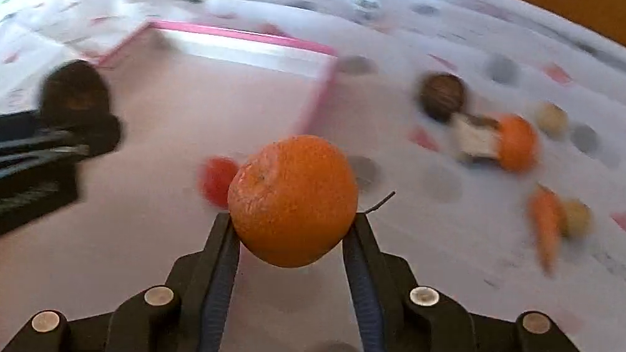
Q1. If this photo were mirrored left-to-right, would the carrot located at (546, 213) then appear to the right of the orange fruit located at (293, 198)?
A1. No.

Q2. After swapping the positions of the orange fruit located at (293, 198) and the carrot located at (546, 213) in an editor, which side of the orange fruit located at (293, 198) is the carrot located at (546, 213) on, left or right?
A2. Left.

